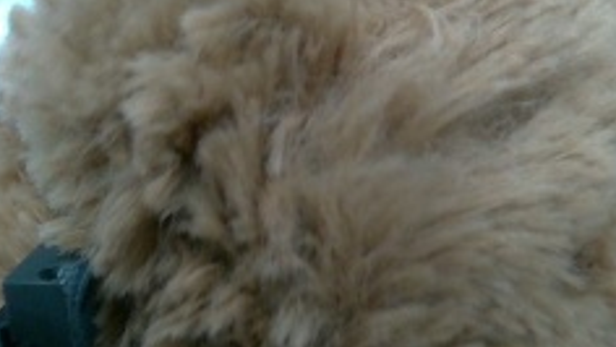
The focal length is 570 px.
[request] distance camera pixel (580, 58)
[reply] Around 7.0 cm.
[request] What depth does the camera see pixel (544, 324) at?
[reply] Around 6.3 cm.
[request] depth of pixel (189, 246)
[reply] Around 7.0 cm.
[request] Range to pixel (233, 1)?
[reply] Around 7.0 cm.
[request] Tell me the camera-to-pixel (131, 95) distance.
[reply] Around 7.2 cm.
